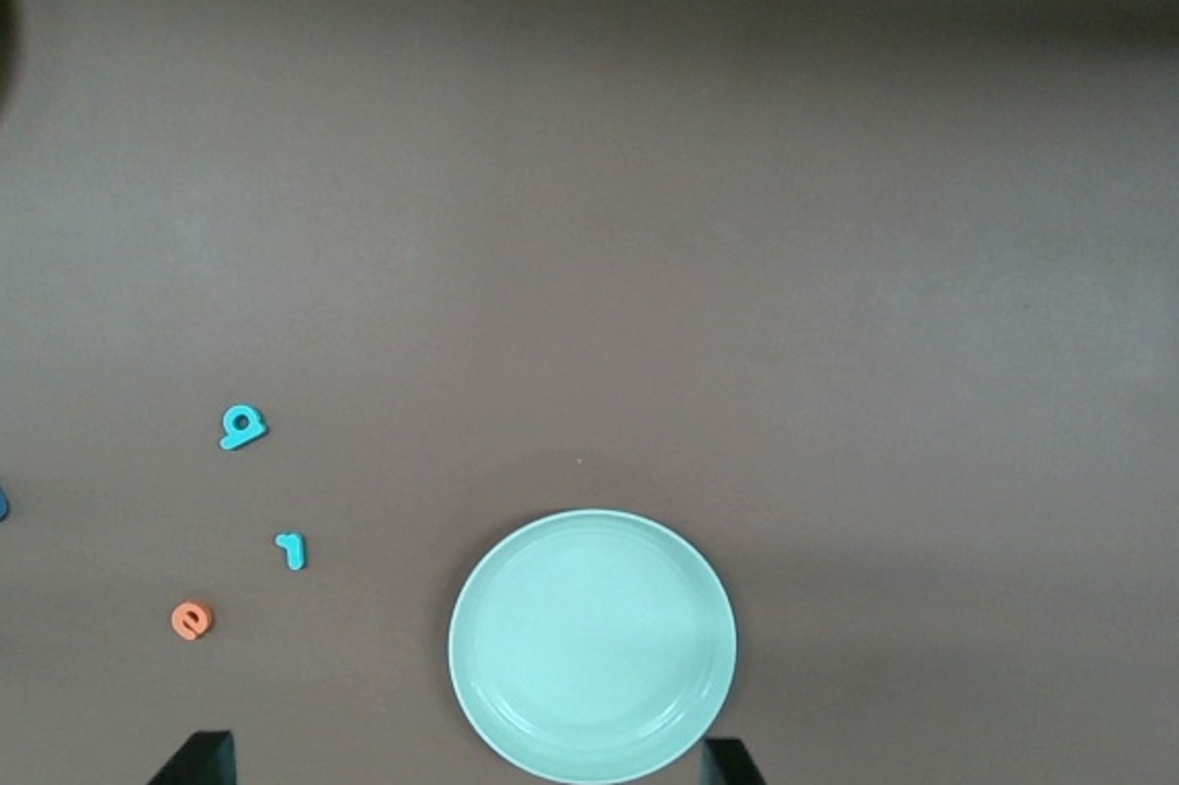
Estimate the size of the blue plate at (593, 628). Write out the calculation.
True span ≈ 19.8 cm
Edge pixels: (450, 647), (735, 647)
Apparent span = 735 - 450 = 285 px
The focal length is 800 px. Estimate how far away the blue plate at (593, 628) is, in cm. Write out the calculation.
Distance = focal length × true span / apparent span = 800 × 19.8 / 285 = 55.6 cm
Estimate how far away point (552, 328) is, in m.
0.545
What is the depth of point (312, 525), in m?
0.560
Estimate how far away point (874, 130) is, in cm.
53.0
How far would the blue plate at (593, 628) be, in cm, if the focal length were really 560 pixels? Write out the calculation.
Distance = focal length × true span / apparent span = 560 × 19.8 / 285 = 38.9 cm
